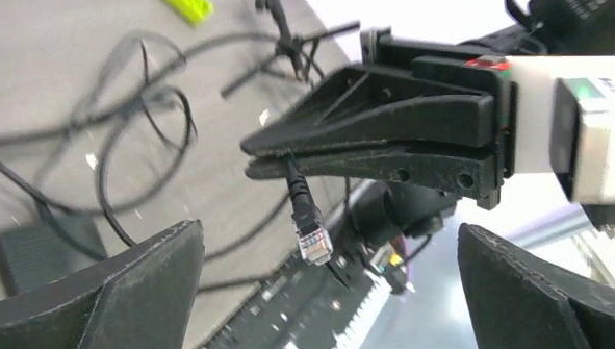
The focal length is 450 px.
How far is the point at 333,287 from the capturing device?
0.529 metres

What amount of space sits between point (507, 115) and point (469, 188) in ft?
0.120

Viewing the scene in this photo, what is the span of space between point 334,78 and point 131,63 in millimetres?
327

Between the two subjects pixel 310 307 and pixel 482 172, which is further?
pixel 310 307

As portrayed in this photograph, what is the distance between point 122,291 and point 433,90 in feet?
0.519

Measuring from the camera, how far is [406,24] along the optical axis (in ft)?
2.493

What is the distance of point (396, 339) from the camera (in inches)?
21.91

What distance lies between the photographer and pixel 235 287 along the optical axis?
1.480ft

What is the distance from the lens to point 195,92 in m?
0.534

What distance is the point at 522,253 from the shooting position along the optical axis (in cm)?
10.7

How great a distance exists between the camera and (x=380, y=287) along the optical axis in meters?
0.582

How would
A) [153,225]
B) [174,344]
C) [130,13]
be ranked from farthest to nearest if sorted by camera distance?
[130,13] → [153,225] → [174,344]

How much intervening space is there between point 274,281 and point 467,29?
0.511m

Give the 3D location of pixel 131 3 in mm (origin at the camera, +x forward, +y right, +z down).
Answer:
(535, -203, -198)

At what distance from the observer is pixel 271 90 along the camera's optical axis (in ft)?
2.047

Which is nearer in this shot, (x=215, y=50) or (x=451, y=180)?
(x=451, y=180)

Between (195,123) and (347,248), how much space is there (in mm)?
237

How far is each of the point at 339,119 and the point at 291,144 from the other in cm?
3.0

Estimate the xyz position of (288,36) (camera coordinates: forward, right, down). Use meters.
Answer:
(0.593, -0.024, -0.180)

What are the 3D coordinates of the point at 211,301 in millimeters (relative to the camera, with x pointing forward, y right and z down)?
(428, -89, 119)

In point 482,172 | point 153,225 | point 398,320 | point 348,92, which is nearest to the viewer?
point 482,172

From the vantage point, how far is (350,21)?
80.8cm

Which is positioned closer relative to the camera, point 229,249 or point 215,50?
point 229,249
